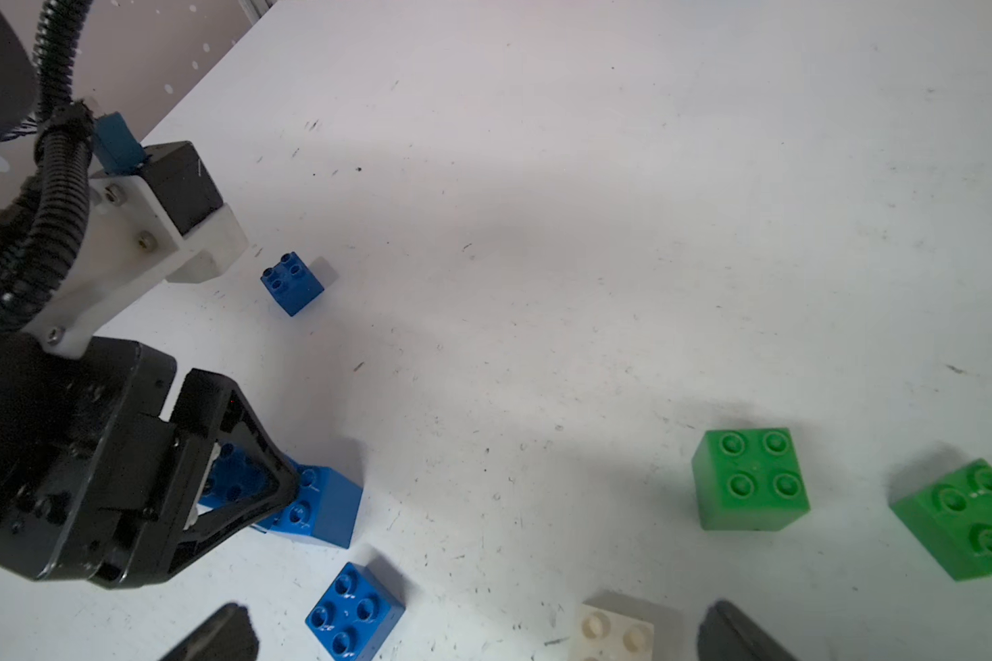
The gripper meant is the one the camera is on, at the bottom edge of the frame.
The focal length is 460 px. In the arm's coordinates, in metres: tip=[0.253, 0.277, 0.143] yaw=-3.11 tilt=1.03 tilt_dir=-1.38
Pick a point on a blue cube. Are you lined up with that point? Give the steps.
Blue cube: at (319, 518)
Spot straight below the gripper: (553, 648)
Error right in the image ≈ -0.105 m
Error up in the image ≈ 0.049 m
Image right, in the arm's axes = (cos(yaw), sin(yaw)) = (cos(-3.11), sin(-3.11)) = (-1.000, -0.032)
Image up, in the arm's axes = (-sin(yaw), cos(yaw)) = (0.032, -1.000)
Move = error right × image right + error up × image up = -0.105 × (-1.000, -0.032) + 0.049 × (0.032, -1.000) = (0.107, -0.046) m
Goal = tip + move = (0.253, 0.277) + (0.107, -0.046) = (0.360, 0.231) m
Distance to move = √(0.107² + (-0.046)²) = 0.116 m
Lined up (within 0.02 m)? 0.116 ≥ 0.02, so no
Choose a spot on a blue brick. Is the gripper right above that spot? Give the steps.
Blue brick: at (355, 614)
Spot straight below the gripper: (553, 648)
Error right in the image ≈ -0.087 m
Error up in the image ≈ 0.012 m
Image right, in the arm's axes = (cos(yaw), sin(yaw)) = (cos(-3.11), sin(-3.11)) = (-1.000, -0.032)
Image up, in the arm's axes = (-sin(yaw), cos(yaw)) = (0.032, -1.000)
Move = error right × image right + error up × image up = -0.087 × (-1.000, -0.032) + 0.012 × (0.032, -1.000) = (0.087, -0.009) m
Goal = tip + move = (0.253, 0.277) + (0.087, -0.009) = (0.340, 0.268) m
Distance to move = √(0.087² + (-0.009)²) = 0.087 m
Lined up (within 0.02 m)? 0.087 ≥ 0.02, so no
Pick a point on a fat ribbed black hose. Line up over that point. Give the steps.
Fat ribbed black hose: at (9, 277)
Spot straight below the gripper: (553, 648)
Error right in the image ≈ -0.109 m
Error up in the image ≈ 0.068 m
Image right, in the arm's axes = (cos(yaw), sin(yaw)) = (cos(-3.11), sin(-3.11)) = (-1.000, -0.032)
Image up, in the arm's axes = (-sin(yaw), cos(yaw)) = (0.032, -1.000)
Move = error right × image right + error up × image up = -0.109 × (-1.000, -0.032) + 0.068 × (0.032, -1.000) = (0.111, -0.065) m
Goal = tip + move = (0.253, 0.277) + (0.111, -0.065) = (0.364, 0.212) m
Distance to move = √(0.111² + (-0.065)²) = 0.129 m
Lined up before the move (within 0.02 m)? 0.129 ≥ 0.02, so no
